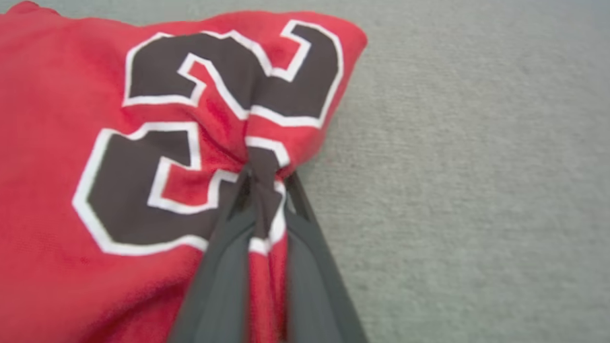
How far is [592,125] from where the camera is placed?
0.558ft

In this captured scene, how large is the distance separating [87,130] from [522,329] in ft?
0.535

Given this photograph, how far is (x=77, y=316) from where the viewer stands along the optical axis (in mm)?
80

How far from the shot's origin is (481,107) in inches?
6.59

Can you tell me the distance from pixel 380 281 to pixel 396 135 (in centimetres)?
6.6

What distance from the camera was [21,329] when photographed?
7.8cm

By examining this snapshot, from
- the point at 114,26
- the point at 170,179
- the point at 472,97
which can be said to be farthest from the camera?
the point at 472,97

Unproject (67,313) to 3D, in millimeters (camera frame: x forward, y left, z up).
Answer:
(81, 62, -37)

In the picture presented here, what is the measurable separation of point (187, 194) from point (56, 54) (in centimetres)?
10.0

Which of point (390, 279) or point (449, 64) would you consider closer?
point (390, 279)

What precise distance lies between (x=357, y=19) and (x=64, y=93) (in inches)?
6.84

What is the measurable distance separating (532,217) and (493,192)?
0.016 meters

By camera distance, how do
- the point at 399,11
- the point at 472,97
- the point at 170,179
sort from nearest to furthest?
the point at 170,179, the point at 472,97, the point at 399,11

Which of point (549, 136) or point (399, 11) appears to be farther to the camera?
point (399, 11)

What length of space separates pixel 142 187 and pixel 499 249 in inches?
4.92

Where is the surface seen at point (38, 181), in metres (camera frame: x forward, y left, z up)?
(0.104, 0.093, -0.004)

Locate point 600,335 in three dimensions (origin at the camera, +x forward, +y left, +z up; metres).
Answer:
(0.110, -0.092, -0.051)

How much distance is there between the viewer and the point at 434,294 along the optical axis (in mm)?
110

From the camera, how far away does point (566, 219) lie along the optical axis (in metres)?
0.134

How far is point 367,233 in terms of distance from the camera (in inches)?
4.69

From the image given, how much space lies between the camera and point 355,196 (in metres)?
0.127

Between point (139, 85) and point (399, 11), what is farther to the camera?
point (399, 11)

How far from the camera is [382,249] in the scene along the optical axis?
0.116 metres
